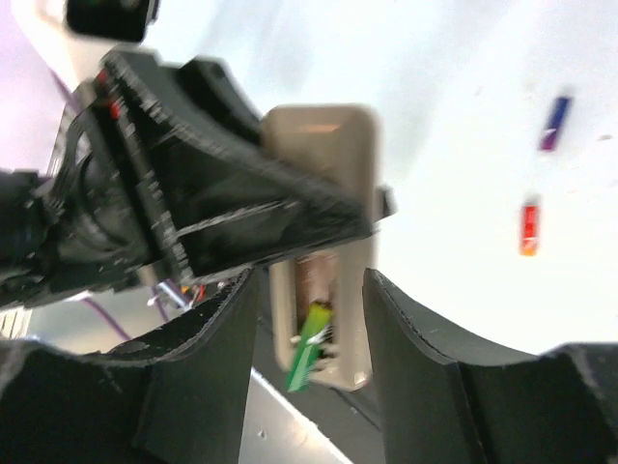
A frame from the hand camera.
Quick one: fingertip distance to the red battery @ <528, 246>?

I estimate 10.1 in.

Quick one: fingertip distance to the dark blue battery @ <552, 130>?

I estimate 10.6 in.

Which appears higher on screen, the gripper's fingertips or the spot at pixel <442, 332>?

The gripper's fingertips are higher in the picture.

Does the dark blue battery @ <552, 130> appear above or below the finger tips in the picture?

The dark blue battery @ <552, 130> appears above the finger tips in the picture.

